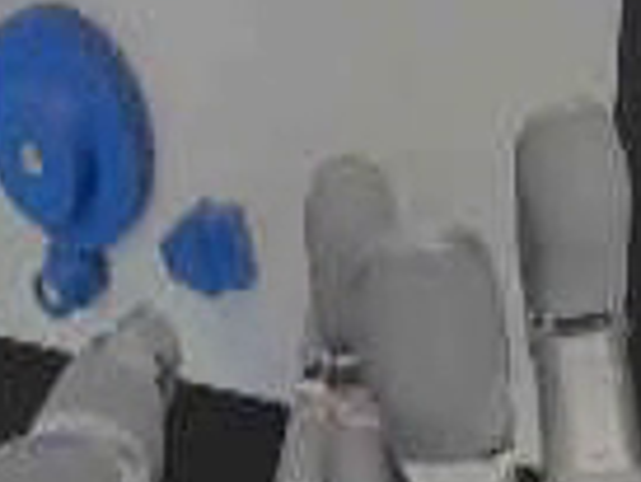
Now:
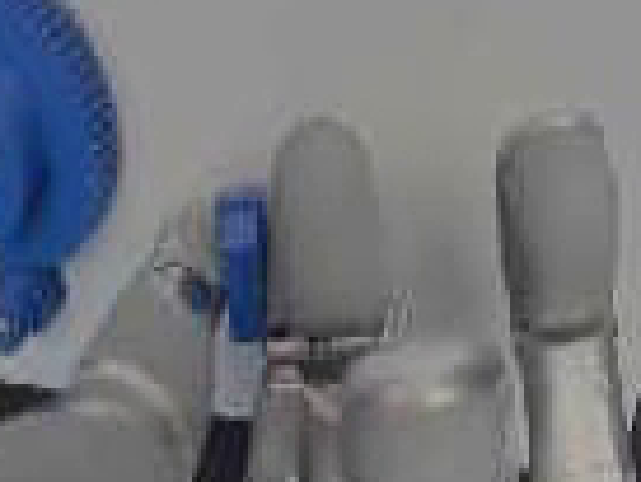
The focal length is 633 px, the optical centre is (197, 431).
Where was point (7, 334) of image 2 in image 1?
[58, 305]
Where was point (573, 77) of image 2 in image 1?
[502, 119]
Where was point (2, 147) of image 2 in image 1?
[61, 152]
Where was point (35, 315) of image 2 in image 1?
[81, 291]
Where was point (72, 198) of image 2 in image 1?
[115, 198]
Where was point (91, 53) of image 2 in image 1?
[134, 84]
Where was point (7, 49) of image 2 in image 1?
[68, 76]
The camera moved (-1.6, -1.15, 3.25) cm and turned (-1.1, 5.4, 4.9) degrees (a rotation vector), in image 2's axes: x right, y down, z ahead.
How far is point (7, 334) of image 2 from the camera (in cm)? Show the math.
Match in image 1: (58, 305)
Lens distortion: too large to triangulate
Estimated depth ≈ 17.3 cm
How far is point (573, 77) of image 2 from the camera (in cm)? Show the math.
Match in image 1: (502, 119)
Lens distortion: too large to triangulate
Estimated depth ≈ 9.1 cm
